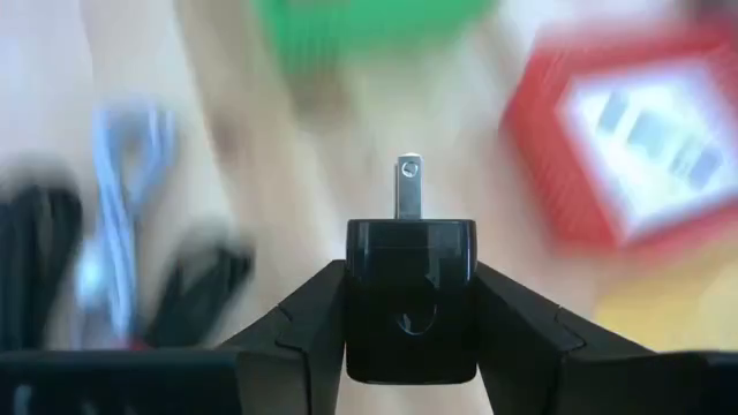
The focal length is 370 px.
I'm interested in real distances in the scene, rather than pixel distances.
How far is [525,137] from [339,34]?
0.396ft

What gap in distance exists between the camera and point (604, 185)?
191mm

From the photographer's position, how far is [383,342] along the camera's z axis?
89 mm

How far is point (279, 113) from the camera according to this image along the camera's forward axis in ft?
0.652

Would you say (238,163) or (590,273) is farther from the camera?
(590,273)

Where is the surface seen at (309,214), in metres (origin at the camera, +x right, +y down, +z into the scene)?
(-0.031, 0.003, 0.186)

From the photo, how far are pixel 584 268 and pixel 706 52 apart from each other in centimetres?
15.6

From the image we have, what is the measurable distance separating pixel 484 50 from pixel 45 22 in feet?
0.801

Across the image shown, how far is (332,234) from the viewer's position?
18.6 centimetres

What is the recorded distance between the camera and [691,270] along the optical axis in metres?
0.231

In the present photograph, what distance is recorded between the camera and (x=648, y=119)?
212 millimetres

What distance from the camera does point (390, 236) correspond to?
0.305 feet

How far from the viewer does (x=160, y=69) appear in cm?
19.1

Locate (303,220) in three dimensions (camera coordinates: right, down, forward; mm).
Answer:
(-33, 5, 185)

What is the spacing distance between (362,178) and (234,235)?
0.070 meters

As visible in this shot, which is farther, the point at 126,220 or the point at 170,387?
the point at 126,220

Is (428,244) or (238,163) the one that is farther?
(238,163)

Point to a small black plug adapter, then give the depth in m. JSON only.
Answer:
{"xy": [412, 294], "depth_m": 0.090}
